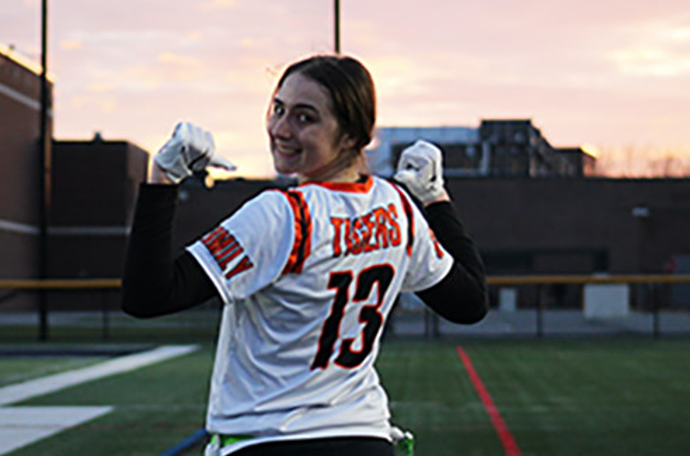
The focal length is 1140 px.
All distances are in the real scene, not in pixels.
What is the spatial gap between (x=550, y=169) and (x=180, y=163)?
61.5 m

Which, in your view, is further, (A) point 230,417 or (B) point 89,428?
(B) point 89,428

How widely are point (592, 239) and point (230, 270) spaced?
4997 centimetres

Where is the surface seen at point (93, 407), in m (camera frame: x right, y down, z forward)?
(-2.67, 1.91, 12.01)

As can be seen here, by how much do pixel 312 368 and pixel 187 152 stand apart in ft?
1.71

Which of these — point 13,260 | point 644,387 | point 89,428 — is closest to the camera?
point 89,428

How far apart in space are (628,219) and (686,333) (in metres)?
24.5

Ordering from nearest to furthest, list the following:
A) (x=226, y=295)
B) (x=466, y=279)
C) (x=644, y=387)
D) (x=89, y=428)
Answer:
1. (x=226, y=295)
2. (x=466, y=279)
3. (x=89, y=428)
4. (x=644, y=387)

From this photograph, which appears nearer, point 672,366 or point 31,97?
point 672,366

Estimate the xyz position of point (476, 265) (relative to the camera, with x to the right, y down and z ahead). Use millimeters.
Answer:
(333, 96, 2900)

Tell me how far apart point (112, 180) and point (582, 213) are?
2161 centimetres

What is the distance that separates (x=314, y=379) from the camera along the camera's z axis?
7.83 ft

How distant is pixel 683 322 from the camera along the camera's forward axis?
117ft

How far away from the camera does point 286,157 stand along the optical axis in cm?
248

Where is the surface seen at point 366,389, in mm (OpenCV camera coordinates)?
(47, 354, 2501)

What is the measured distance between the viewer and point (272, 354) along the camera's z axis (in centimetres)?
235

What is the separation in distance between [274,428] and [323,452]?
117 mm

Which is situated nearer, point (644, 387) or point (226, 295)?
point (226, 295)

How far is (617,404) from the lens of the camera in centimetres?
1204

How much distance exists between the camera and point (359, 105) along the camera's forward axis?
8.16 ft

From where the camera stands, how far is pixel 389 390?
13520mm

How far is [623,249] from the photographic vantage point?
5080cm

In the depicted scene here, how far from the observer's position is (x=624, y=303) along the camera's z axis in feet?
123
